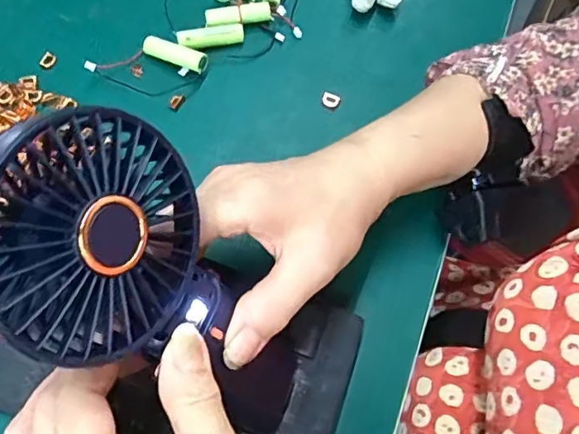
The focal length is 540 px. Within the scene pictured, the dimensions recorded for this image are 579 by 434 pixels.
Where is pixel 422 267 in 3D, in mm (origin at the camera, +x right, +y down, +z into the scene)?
(83, 30, 350)

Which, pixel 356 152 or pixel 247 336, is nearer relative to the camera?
pixel 247 336

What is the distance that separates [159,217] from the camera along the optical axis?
205 mm

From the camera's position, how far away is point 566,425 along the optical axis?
25.5 cm

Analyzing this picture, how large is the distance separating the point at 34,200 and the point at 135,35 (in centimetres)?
25.7

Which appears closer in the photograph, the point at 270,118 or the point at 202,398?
the point at 202,398

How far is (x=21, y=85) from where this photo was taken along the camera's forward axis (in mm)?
381

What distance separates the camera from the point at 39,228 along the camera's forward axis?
0.593 feet

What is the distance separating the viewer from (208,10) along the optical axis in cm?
40.6

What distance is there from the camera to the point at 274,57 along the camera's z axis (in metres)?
0.409

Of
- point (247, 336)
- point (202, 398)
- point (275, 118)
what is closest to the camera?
point (202, 398)

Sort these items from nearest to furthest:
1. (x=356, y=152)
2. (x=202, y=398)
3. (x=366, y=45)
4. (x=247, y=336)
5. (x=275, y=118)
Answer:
(x=202, y=398), (x=247, y=336), (x=356, y=152), (x=275, y=118), (x=366, y=45)

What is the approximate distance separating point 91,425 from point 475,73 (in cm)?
27.8

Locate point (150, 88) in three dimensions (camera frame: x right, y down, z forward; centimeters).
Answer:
(-10.4, -9.7, 39.1)

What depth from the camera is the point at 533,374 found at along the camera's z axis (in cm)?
27.7

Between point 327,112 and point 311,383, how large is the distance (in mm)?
189

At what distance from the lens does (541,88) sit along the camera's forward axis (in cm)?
32.3

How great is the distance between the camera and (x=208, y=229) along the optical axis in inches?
9.48

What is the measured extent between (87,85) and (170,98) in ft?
0.205

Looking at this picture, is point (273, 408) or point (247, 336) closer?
point (247, 336)

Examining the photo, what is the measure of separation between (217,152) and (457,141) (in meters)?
0.162

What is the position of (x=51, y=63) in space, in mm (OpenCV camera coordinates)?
(-181, -117, 392)

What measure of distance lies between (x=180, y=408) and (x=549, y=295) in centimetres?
19.1
